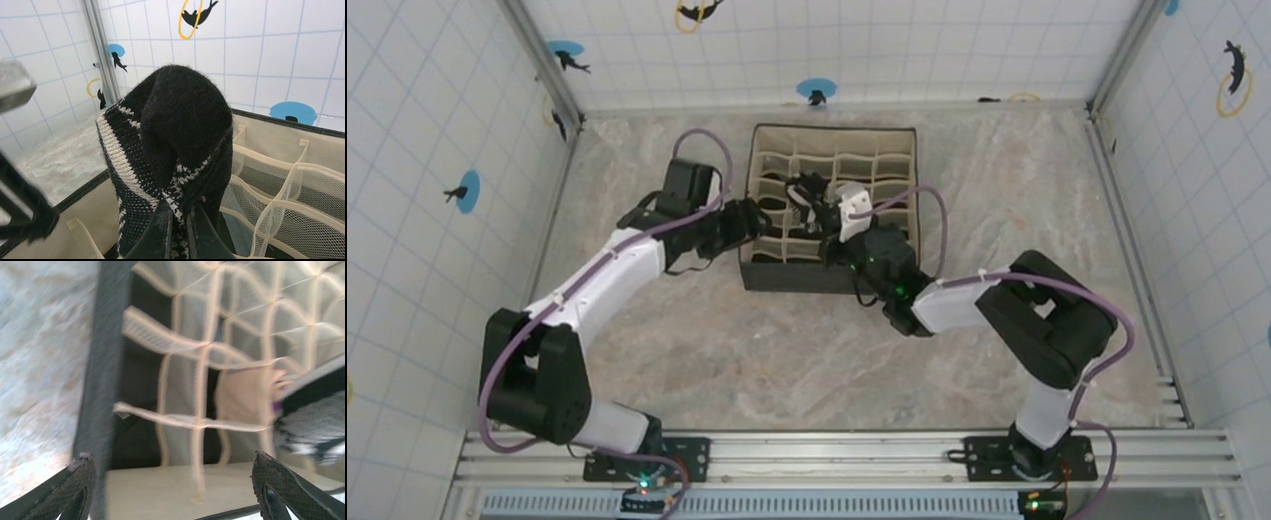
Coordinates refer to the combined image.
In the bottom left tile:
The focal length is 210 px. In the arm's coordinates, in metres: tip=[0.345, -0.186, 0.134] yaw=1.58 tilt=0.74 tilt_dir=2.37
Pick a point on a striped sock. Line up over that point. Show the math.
Striped sock: at (307, 428)
Going straight down, the gripper lands at: (102, 428)
Offset right in the image ≈ 0.080 m
Offset up in the image ≈ 0.010 m
Image right, in the arm's axes = (cos(yaw), sin(yaw)) = (cos(1.58), sin(1.58)) = (-0.009, 1.000)
Image up, in the arm's axes = (-sin(yaw), cos(yaw)) = (-1.000, -0.009)
Move = offset right × image right + offset up × image up = 0.080 × (-0.009, 1.000) + 0.010 × (-1.000, -0.009) = (-0.011, 0.080) m
New position = tip + move = (0.345, -0.186) + (-0.011, 0.080) = (0.334, -0.106) m
Length of the move = √((-0.011)² + 0.080²) = 0.081 m
Lined up before the move (within 0.02 m)? 0.081 ≥ 0.02, so no
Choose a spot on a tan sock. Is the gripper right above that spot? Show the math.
Tan sock: at (242, 395)
Going straight down, the gripper lands at: (102, 428)
Offset right in the image ≈ 0.142 m
Offset up in the image ≈ 0.030 m
Image right, in the arm's axes = (cos(yaw), sin(yaw)) = (cos(1.58), sin(1.58)) = (-0.009, 1.000)
Image up, in the arm's axes = (-sin(yaw), cos(yaw)) = (-1.000, -0.009)
Move = offset right × image right + offset up × image up = 0.142 × (-0.009, 1.000) + 0.030 × (-1.000, -0.009) = (-0.031, 0.142) m
New position = tip + move = (0.345, -0.186) + (-0.031, 0.142) = (0.314, -0.044) m
Length of the move = √((-0.031)² + 0.142²) = 0.145 m
Lined up (within 0.02 m)? 0.145 ≥ 0.02, so no
